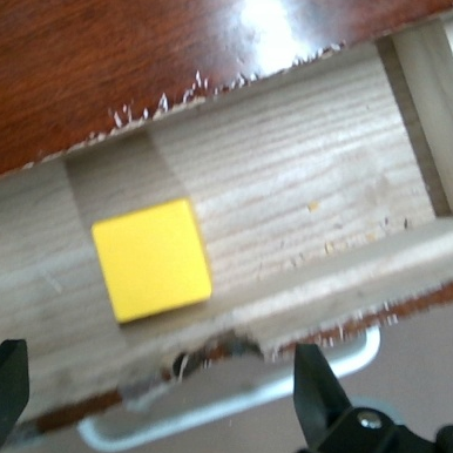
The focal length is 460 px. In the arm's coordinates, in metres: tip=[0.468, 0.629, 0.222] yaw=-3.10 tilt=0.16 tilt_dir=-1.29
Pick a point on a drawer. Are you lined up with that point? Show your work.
Drawer: pixel (350, 183)
Spot straight below the gripper: (180, 304)
Gap right in the picture: about 0.099 m
Gap up in the picture: about 0.065 m
Picture right, in the arm's axes = (cos(yaw), sin(yaw)) = (cos(-3.10), sin(-3.10)) = (-0.999, -0.042)
Picture up, in the arm's axes = (-sin(yaw), cos(yaw)) = (0.042, -0.999)
Move = gap right * picture right + gap up * picture up = 0.099 * (-0.999, -0.042) + 0.065 * (0.042, -0.999) = (-0.096, -0.069) m
New position = tip + move = (0.468, 0.629) + (-0.096, -0.069) = (0.372, 0.560) m
Distance to move = sqrt((-0.096)^2 + (-0.069)^2) = 0.118 m
Lined up (within 0.02 m)? 0.118 >= 0.02, so no
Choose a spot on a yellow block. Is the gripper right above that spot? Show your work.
Yellow block: pixel (151, 254)
Spot straight below the gripper: (180, 304)
Gap right in the picture: about -0.011 m
Gap up in the picture: about 0.030 m
Picture right, in the arm's axes = (cos(yaw), sin(yaw)) = (cos(-3.10), sin(-3.10)) = (-0.999, -0.042)
Picture up, in the arm's axes = (-sin(yaw), cos(yaw)) = (0.042, -0.999)
Move = gap right * picture right + gap up * picture up = -0.011 * (-0.999, -0.042) + 0.030 * (0.042, -0.999) = (0.012, -0.030) m
New position = tip + move = (0.468, 0.629) + (0.012, -0.030) = (0.480, 0.599) m
Distance to move = sqrt(0.012^2 + (-0.030)^2) = 0.032 m
Lined up (within 0.02 m)? 0.032 >= 0.02, so no
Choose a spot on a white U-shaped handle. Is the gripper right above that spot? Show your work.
White U-shaped handle: pixel (105, 435)
Spot straight below the gripper: (180, 304)
Gap right in the picture: about -0.040 m
Gap up in the picture: about -0.068 m
Picture right, in the arm's axes = (cos(yaw), sin(yaw)) = (cos(-3.10), sin(-3.10)) = (-0.999, -0.042)
Picture up, in the arm's axes = (-sin(yaw), cos(yaw)) = (0.042, -0.999)
Move = gap right * picture right + gap up * picture up = -0.040 * (-0.999, -0.042) + (-0.068) * (0.042, -0.999) = (0.037, 0.070) m
New position = tip + move = (0.468, 0.629) + (0.037, 0.070) = (0.505, 0.699) m
Distance to move = sqrt(0.037^2 + 0.070^2) = 0.079 m
Lined up (within 0.02 m)? 0.079 >= 0.02, so no
